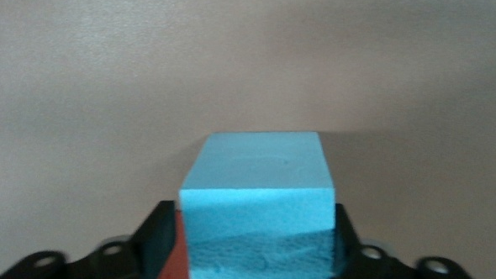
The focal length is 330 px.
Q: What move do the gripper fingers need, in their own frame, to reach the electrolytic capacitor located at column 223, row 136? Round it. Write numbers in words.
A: not in view
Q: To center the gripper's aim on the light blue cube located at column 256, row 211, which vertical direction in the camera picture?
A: up
